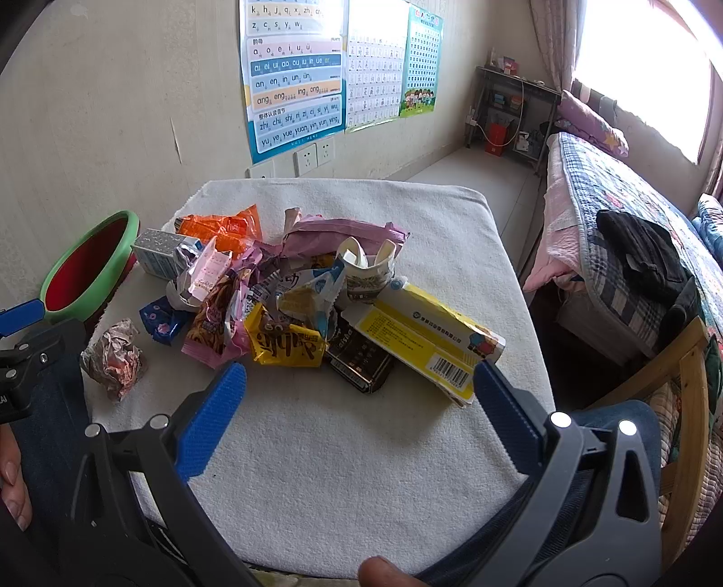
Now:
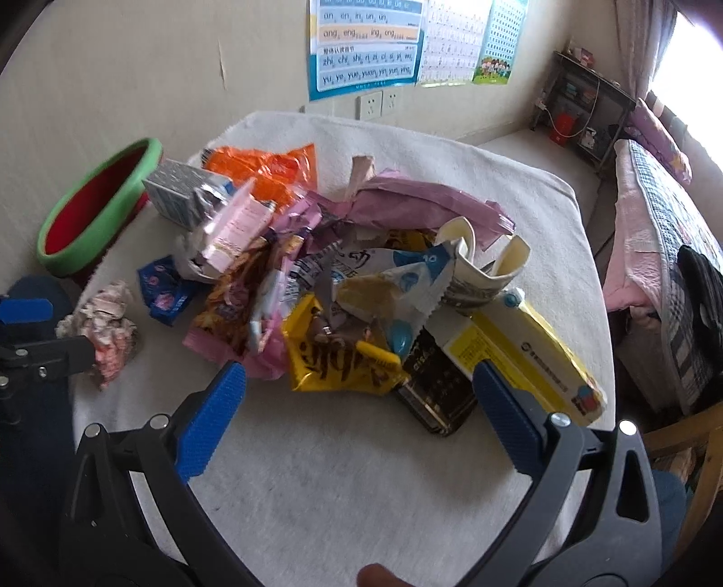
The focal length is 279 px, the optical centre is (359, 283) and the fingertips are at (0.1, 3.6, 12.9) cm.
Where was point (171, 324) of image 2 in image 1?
[169, 344]
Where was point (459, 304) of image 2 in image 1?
[362, 296]
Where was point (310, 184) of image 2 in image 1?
[257, 235]
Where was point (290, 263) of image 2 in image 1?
[245, 287]
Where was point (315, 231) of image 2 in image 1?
[261, 267]
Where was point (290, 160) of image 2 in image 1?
[240, 220]
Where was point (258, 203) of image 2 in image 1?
[220, 254]
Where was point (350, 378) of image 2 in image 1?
[292, 353]
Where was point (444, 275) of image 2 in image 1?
[341, 276]
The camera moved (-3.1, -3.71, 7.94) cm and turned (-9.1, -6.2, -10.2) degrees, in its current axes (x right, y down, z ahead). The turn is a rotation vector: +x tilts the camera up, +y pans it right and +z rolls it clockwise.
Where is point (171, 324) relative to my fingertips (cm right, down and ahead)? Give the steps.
Match in image 1: (169, 344)
Lens distortion: large, but it has little effect on this depth
Without the rotation = (169, 344) rotated by (9.1, 6.2, 10.2) degrees = (209, 267)
Shift in y = 267 - 324 = -57 px
Pixels from centre = 267 - 283 = -16 px
Depth = (focal length * move down - pixels from centre * move ahead) / shift = (279 * (-3.71) - (-16) * 7.94) / (-57) = (-1035.09 - (-127.04)) / (-57) = -908.05 / (-57) = 15.9 cm
Right of the camera ~ -13.0 cm
Down from the camera ~ 2.9 cm
Offset = (right, down, depth) - fingertips = (-13.0, 2.9, 15.9) - (0.1, 3.6, 12.9) = (-13.1, -0.7, 3.0) cm
If I closed now, would that point be between the fingertips? no
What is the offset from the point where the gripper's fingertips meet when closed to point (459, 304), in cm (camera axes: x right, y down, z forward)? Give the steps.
Match in image 1: (362, 296)
Lens distortion: too large to triangulate
Depth by eye ~ 16.0 cm
Right of the camera ~ 6.0 cm
Down from the camera ~ 1.3 cm
Offset = (right, down, depth) - fingertips = (6.0, 1.3, 16.0) - (0.1, 3.6, 12.9) = (5.9, -2.3, 3.1) cm
If I closed now, would that point be between the fingertips? no
